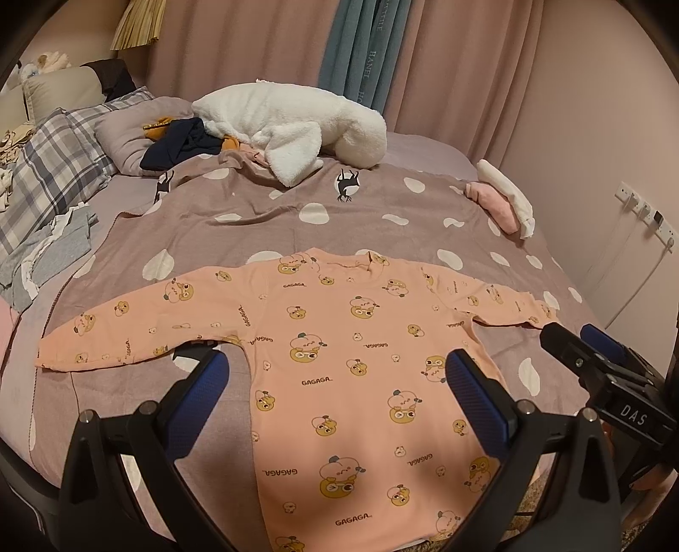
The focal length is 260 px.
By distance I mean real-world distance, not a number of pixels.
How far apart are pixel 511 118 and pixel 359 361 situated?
70.40 inches

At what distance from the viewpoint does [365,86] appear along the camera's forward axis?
1085 mm

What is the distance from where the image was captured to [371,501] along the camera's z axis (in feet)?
0.607

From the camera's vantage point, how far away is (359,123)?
0.573 m

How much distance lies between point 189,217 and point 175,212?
3.8 cm

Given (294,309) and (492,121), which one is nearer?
(294,309)

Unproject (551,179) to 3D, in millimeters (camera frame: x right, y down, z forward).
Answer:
(1201, -561, 1039)

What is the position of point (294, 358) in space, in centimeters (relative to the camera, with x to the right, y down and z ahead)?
(-5.4, 9.5, 29.8)

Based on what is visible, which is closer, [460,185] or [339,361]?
[339,361]

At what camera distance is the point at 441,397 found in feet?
0.956

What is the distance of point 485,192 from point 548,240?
0.814 m

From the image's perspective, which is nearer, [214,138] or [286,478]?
[286,478]

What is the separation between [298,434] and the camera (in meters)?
0.230

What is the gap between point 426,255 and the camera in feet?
1.746

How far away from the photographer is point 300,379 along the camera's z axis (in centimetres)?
27.8

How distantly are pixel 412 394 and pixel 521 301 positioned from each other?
0.392m

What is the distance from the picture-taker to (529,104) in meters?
1.067

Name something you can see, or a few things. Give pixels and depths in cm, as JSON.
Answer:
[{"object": "small pink long-sleeved shirt", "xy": [340, 361], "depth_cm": 30.6}, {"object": "white plush toy", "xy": [297, 123], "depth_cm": 56.9}, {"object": "mauve spotted blanket", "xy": [382, 204], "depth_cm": 65.0}]
